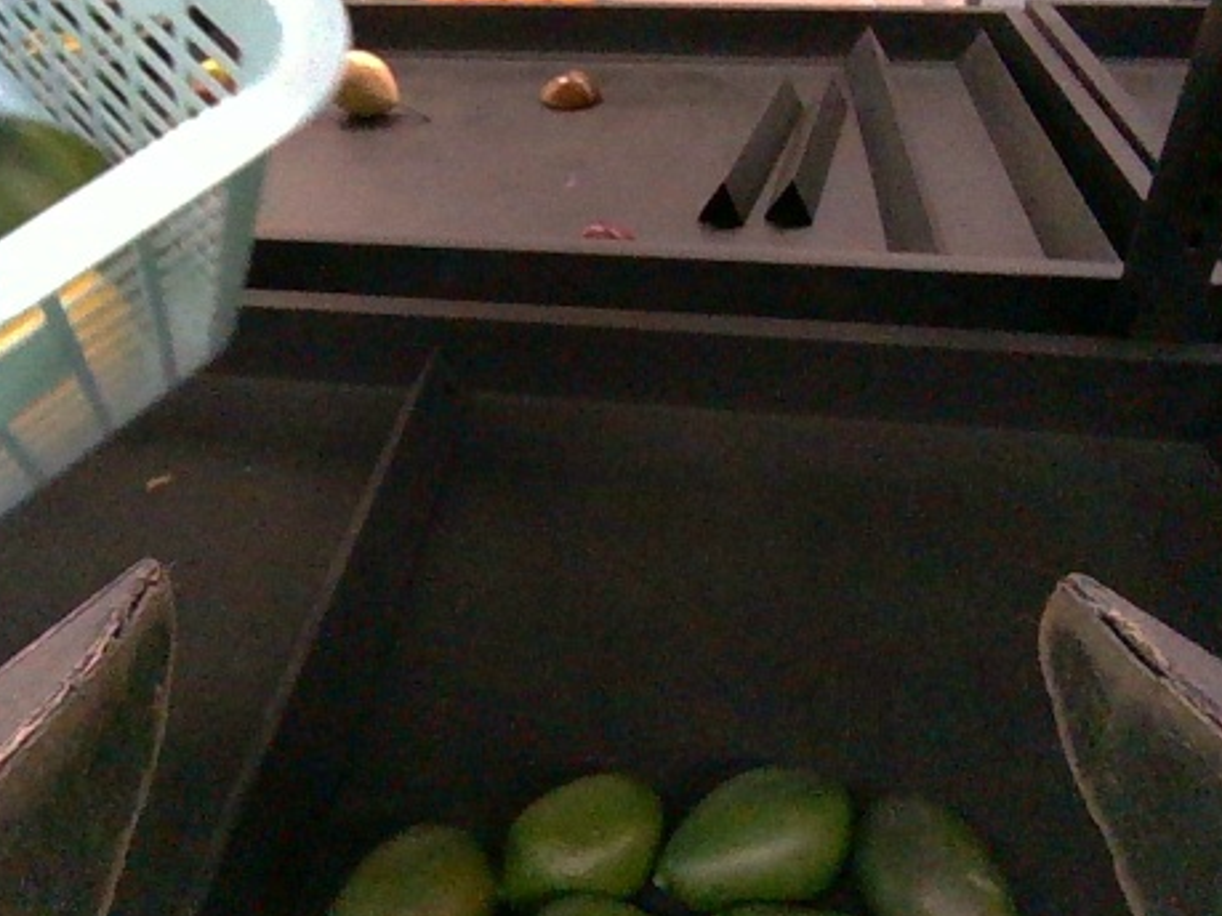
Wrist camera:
More than 10 centimetres wide: is that true of the avocado located at column 765, row 837?
no

How long is it, the avocado located at column 765, row 837? A rough figure will do. Spell it out.
nine centimetres

What is the distance between the camera and the avocado located at column 765, row 837? A rough figure will do. Spell it out.
forty-eight centimetres

